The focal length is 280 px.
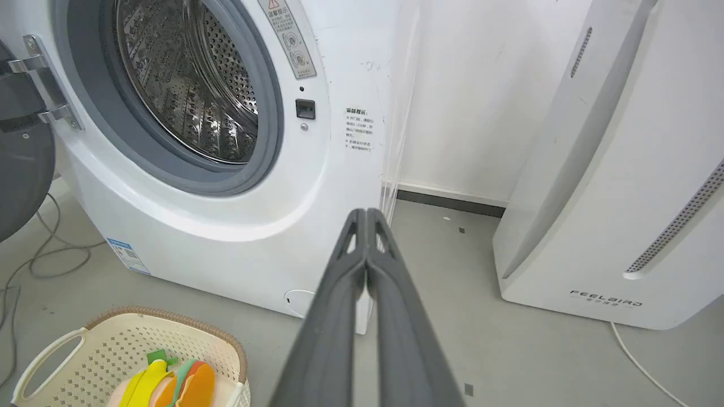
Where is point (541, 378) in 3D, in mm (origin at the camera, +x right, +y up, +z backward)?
(366, -354, -544)

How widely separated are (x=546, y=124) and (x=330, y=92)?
0.492 metres

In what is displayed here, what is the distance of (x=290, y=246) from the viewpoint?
17.77 inches

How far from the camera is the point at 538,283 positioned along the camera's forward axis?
1.958ft

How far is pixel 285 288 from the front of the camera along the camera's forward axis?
0.537 meters

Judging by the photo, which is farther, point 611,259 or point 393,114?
point 611,259

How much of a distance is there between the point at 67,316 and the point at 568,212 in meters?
1.066

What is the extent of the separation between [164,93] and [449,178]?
79.1cm

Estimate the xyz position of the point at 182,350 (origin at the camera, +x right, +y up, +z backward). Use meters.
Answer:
(-0.327, -0.274, -0.506)

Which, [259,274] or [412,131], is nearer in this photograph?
[259,274]

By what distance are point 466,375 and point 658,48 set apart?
602mm

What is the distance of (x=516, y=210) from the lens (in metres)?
0.651

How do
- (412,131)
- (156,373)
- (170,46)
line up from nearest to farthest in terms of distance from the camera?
(156,373) → (170,46) → (412,131)

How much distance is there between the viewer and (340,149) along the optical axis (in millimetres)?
321

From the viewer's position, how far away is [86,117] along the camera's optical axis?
1.399ft

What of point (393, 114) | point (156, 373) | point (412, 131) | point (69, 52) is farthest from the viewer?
point (412, 131)

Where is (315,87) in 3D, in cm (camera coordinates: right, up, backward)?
(-4.8, 12.7, -30.5)

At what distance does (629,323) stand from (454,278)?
39.9cm

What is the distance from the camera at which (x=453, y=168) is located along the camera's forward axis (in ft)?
2.796

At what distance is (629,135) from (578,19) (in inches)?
14.82

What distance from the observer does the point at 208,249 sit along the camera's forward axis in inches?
20.42

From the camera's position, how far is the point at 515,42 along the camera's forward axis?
2.066 ft

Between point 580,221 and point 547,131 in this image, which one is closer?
point 580,221
